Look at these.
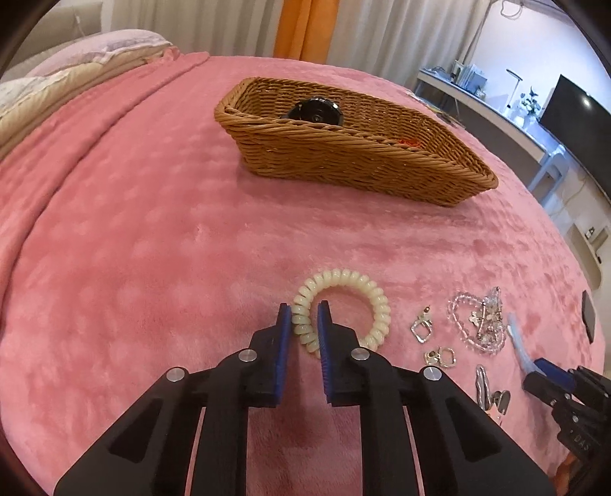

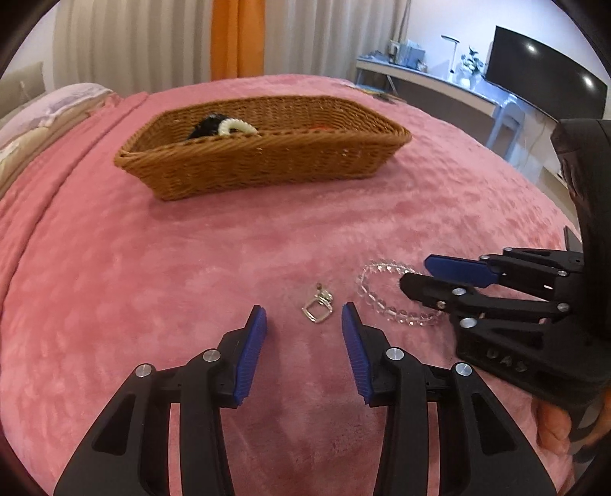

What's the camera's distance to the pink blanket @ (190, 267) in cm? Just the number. 14.5
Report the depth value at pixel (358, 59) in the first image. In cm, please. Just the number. 138.9
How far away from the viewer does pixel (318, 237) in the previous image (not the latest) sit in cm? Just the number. 16.1
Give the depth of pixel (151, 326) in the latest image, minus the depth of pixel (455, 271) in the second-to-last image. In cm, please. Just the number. -5.6
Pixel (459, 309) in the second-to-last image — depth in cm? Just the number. 14.4
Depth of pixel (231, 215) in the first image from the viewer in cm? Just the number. 15.8
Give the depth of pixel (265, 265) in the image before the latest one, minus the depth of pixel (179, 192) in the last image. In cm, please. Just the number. -5.0
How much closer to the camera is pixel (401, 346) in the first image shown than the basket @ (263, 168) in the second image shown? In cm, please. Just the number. 7.7
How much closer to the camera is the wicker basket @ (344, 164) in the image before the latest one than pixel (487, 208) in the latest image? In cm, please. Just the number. 5.9
